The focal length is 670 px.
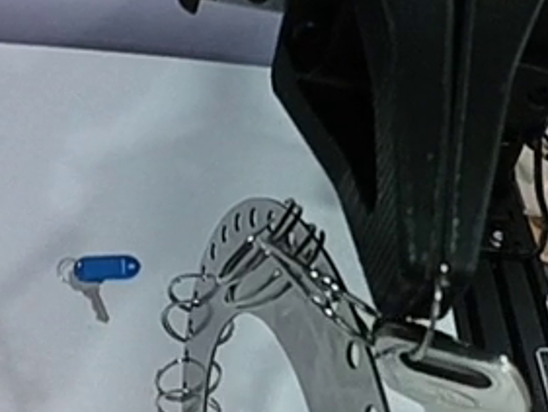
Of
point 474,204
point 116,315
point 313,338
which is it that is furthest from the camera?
point 116,315

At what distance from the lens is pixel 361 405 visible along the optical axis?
4.28 inches

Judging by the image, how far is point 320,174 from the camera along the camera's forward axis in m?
0.584

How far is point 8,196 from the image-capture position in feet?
1.748

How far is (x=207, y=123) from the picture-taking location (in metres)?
0.626

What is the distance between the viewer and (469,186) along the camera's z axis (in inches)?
3.54

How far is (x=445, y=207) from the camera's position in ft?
0.293

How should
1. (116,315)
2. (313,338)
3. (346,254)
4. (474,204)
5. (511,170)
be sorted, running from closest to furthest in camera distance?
(474,204) < (313,338) < (116,315) < (346,254) < (511,170)

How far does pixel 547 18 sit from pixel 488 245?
410 mm

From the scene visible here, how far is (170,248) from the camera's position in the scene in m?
0.508

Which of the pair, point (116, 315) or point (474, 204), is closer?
point (474, 204)

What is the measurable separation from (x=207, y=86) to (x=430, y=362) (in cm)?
59.7

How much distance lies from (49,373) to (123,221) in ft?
0.479

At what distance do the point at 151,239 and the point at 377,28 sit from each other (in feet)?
1.420

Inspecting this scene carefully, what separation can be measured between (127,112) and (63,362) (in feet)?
0.913

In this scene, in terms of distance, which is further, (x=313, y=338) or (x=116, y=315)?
(x=116, y=315)

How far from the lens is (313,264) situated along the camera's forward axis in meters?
0.127

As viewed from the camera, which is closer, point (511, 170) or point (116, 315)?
point (116, 315)

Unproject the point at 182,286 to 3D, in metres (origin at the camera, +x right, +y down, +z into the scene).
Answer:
(-0.067, 0.057, 0.482)

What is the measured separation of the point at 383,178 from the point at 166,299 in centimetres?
39.4

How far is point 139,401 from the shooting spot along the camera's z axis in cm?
41.1

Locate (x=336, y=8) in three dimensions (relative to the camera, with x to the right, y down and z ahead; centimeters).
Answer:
(1.2, -4.0, 13.2)

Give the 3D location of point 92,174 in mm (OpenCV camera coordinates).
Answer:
(-155, -26, 561)
